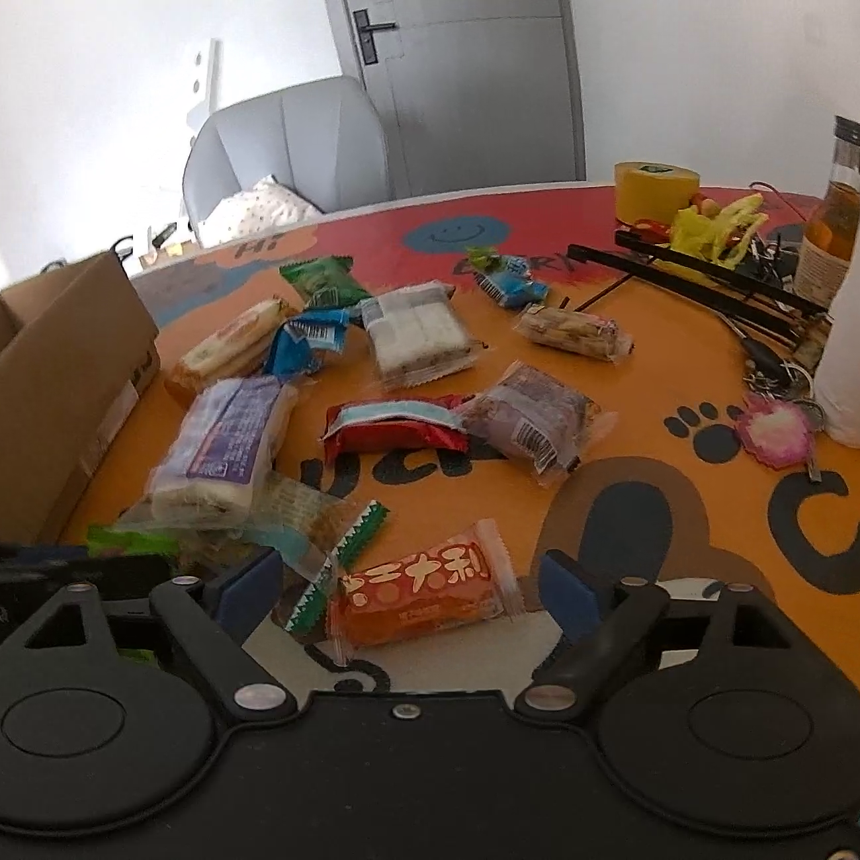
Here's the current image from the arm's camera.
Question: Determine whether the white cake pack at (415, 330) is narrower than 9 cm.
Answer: yes

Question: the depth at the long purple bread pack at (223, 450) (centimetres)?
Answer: 17.9 cm

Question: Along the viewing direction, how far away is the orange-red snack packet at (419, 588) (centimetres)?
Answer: 15.5 cm

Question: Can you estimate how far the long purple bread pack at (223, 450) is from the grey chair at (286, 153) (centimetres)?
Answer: 102.1 cm

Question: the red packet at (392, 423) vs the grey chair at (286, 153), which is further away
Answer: the grey chair

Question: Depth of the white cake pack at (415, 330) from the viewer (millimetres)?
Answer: 260 mm

